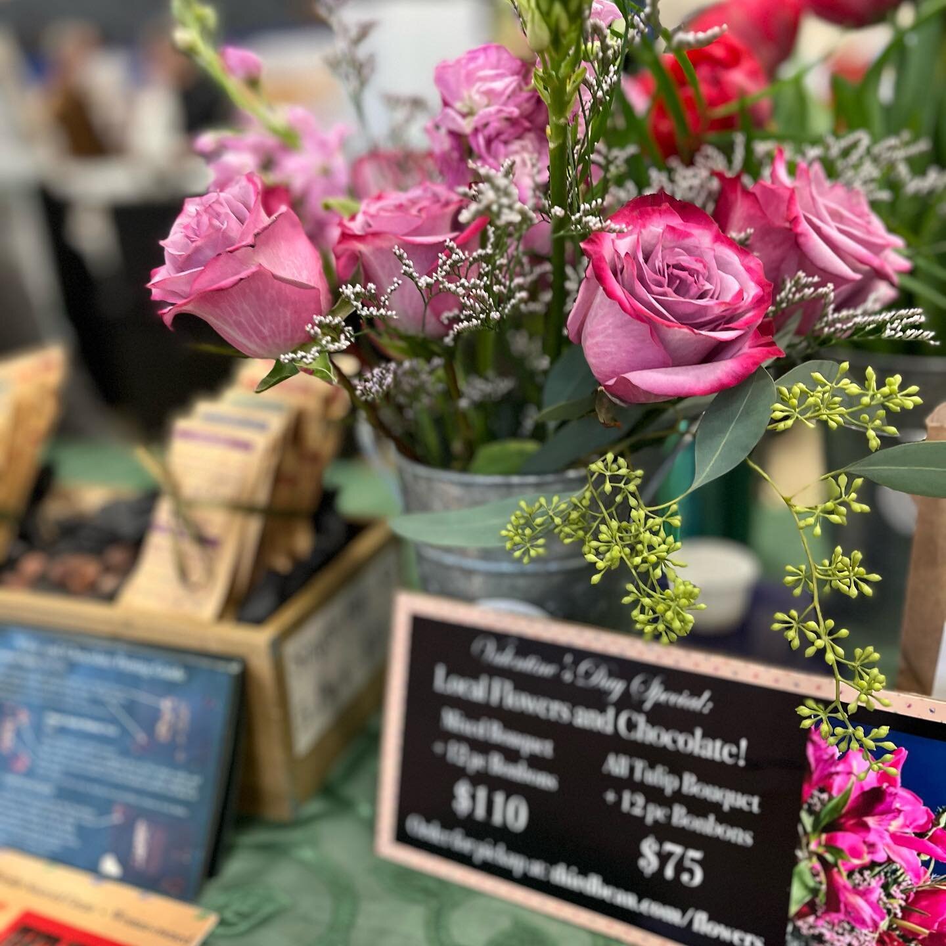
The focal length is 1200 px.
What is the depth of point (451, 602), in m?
0.508
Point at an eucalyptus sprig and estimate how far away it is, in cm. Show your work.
Pixel: (807, 577)
Endpoints: (523, 501), (879, 577)
Size in pixels = sqrt((879 - 523)**2 + (577 - 501)**2) = 364 px
Real size ~ 12.0 cm
Distance from the camera = focal length * real size / size in pixels = 1200 * 12.0 / 364 = 39.6 cm
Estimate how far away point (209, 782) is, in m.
0.528
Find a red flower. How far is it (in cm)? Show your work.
Pixel: (715, 86)
Endpoints: (651, 120), (761, 66)
Size in pixels = sqrt((761 - 651)**2 + (120 - 66)**2) = 123 px
Real size ~ 5.2 cm
Distance from the camera = focal length * real size / size in pixels = 1200 * 5.2 / 123 = 50.7 cm
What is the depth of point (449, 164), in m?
0.453
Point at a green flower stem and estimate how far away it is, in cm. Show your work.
Pixel: (557, 204)
Endpoints: (554, 360), (560, 79)
Size in pixels = sqrt((560 - 554)**2 + (360 - 79)**2) = 281 px
Real size ~ 9.7 cm
Distance from the camera = focal length * real size / size in pixels = 1200 * 9.7 / 281 = 41.4 cm
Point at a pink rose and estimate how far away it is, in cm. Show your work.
Pixel: (670, 305)
Endpoints: (611, 219), (726, 387)
Size in pixels = sqrt((726 - 611)**2 + (387 - 219)**2) = 204 px
Real size ~ 6.7 cm
Distance from the camera = focal length * real size / size in pixels = 1200 * 6.7 / 204 = 39.4 cm
